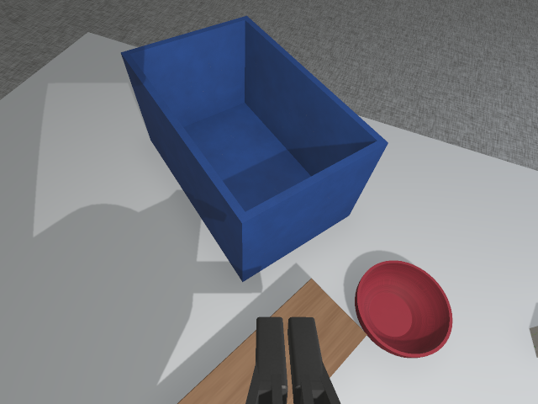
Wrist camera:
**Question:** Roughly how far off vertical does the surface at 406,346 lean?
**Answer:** approx. 45 deg

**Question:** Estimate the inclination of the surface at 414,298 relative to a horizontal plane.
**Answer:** approx. 41 deg

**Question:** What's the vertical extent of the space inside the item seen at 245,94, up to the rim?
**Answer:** approx. 0.14 meters

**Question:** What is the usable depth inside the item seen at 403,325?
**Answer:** approx. 0.04 meters

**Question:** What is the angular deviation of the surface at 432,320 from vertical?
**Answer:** approx. 35 deg

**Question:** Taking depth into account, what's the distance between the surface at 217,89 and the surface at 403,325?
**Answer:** approx. 0.41 meters

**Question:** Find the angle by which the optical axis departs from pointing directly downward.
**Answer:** approx. 33 deg

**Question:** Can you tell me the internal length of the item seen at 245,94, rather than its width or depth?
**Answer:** approx. 0.25 meters

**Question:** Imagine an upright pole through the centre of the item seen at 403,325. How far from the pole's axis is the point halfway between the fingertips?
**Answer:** approx. 0.17 meters

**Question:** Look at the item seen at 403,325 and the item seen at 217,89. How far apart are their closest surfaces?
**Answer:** approx. 0.08 meters

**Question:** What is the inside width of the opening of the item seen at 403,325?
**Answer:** approx. 0.10 meters

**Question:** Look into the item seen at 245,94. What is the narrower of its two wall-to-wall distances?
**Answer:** approx. 0.16 meters

